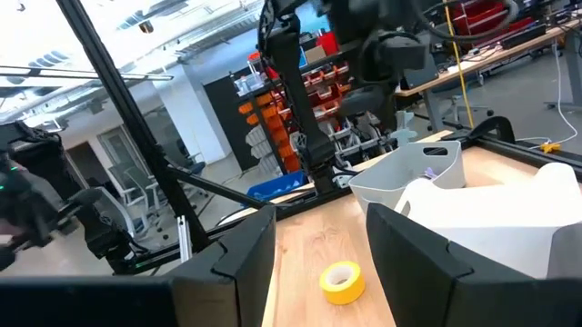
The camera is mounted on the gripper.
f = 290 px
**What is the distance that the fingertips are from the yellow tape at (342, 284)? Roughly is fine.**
0.33 meters.

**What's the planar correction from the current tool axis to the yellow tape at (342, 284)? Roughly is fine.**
0.06 meters to the right / 0.24 meters down.

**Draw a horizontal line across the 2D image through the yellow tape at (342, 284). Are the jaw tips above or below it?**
Above.

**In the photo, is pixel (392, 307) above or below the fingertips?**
Below.

